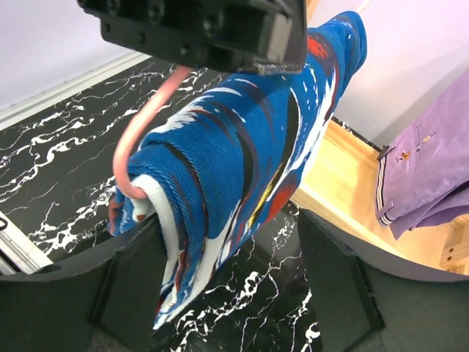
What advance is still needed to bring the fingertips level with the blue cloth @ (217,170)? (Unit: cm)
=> 0.9
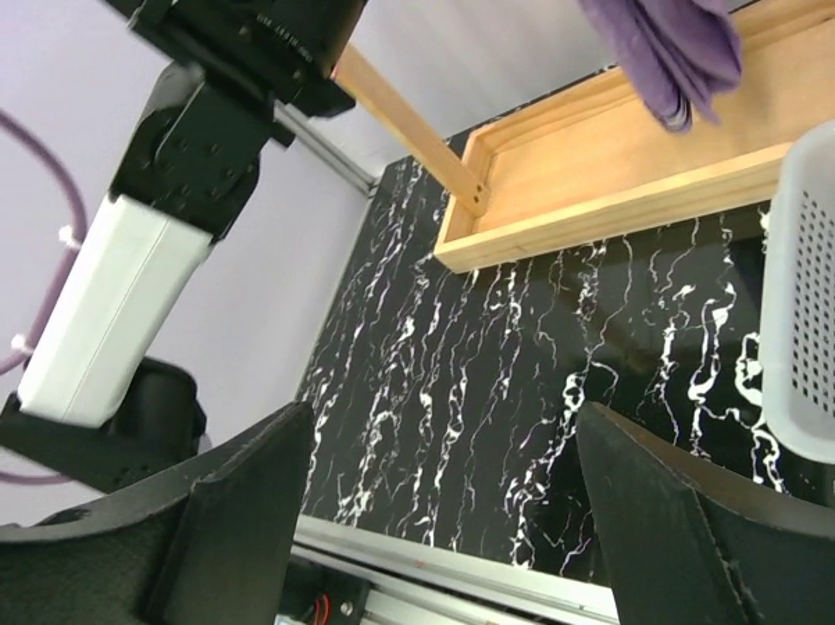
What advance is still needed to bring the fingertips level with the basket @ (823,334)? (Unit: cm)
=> 17.4
